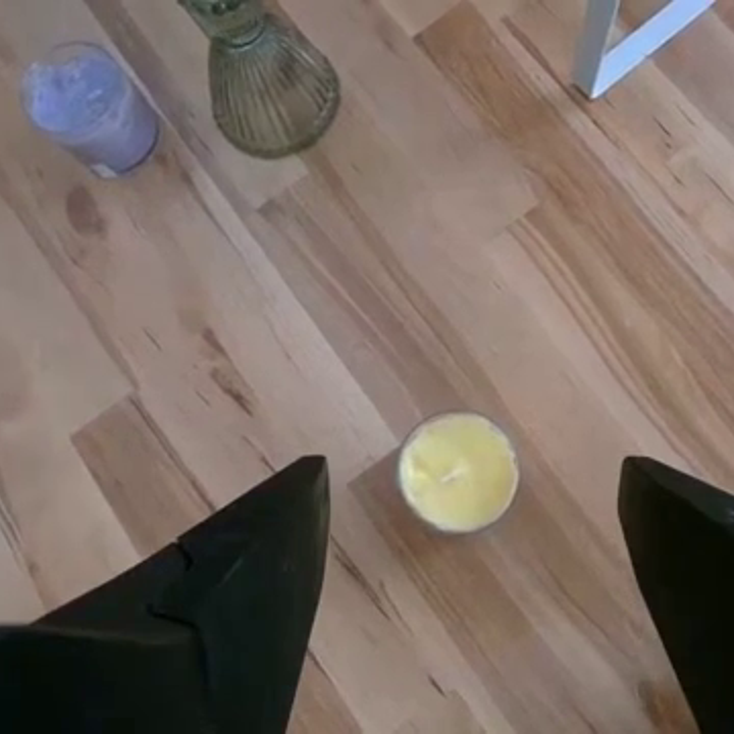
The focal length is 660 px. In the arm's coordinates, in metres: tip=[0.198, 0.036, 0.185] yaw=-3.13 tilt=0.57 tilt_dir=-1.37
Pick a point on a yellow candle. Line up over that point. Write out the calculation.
Yellow candle: at (459, 476)
Going straight down, the gripper lands at: (500, 496)
Gap right in the picture: about -0.017 m
Gap up in the picture: about 0.008 m
Picture right, in the arm's axes = (cos(yaw), sin(yaw)) = (cos(-3.13), sin(-3.13)) = (-1.000, -0.012)
Picture up, in the arm's axes = (-sin(yaw), cos(yaw)) = (0.012, -1.000)
Move = gap right * picture right + gap up * picture up = -0.017 * (-1.000, -0.012) + 0.008 * (0.012, -1.000) = (0.017, -0.008) m
Target = tip + move = (0.198, 0.036) + (0.017, -0.008) = (0.215, 0.028) m
Distance to move = sqrt(0.017^2 + (-0.008)^2) = 0.019 m
Lined up before moving (within 0.02 m)? 0.019 < 0.02, so yes
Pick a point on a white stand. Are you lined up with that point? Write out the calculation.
White stand: at (596, 62)
Going straight down, the gripper lands at: (500, 496)
Gap right in the picture: about 0.049 m
Gap up in the picture: about 0.205 m
Picture right, in the arm's axes = (cos(yaw), sin(yaw)) = (cos(-3.13), sin(-3.13)) = (-1.000, -0.012)
Picture up, in the arm's axes = (-sin(yaw), cos(yaw)) = (0.012, -1.000)
Move = gap right * picture right + gap up * picture up = 0.049 * (-1.000, -0.012) + 0.205 * (0.012, -1.000) = (-0.047, -0.206) m
Target = tip + move = (0.198, 0.036) + (-0.047, -0.206) = (0.151, -0.170) m
Distance to move = sqrt((-0.047)^2 + (-0.206)^2) = 0.211 m
Lined up (within 0.02 m)? 0.211 >= 0.02, so no
